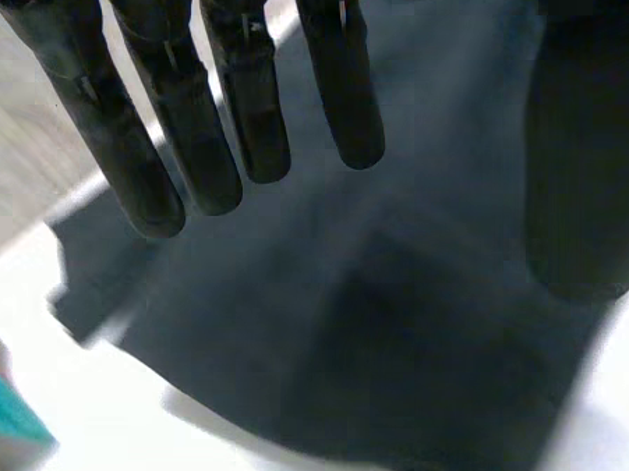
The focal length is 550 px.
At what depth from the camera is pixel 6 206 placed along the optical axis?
2.292ft

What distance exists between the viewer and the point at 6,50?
2.244 ft

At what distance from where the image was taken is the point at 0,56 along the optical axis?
68.1 cm

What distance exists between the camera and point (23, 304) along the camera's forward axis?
18.27 inches
